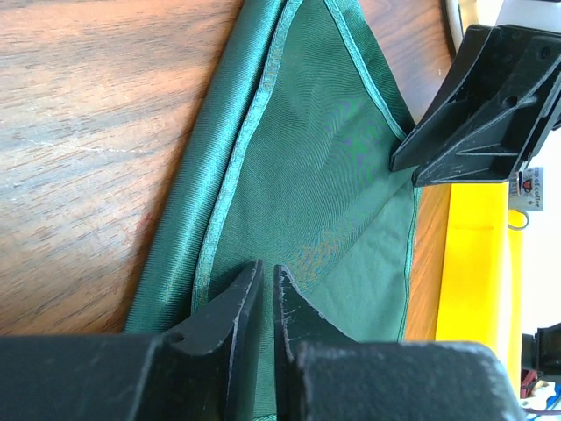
I'm trying to tell which is farther from the camera, point x=485, y=267 or point x=223, y=173.
=> point x=485, y=267
camera to point x=358, y=296 distance pls
(in cm)
=> approx. 23.1 cm
depth of point x=134, y=109
(in cm)
=> approx. 11.3 cm
Point x=19, y=89 — depth (cm)?
=> approx. 8.9 cm
How far into the scene is point x=420, y=257, counting from the camera (cm)?
=> approx. 33.7 cm
What's the camera depth reading for point x=265, y=221 (cm)?
=> approx. 15.5 cm
Point x=19, y=89 is how far from point x=223, y=173 (cm)?
=> approx. 6.6 cm
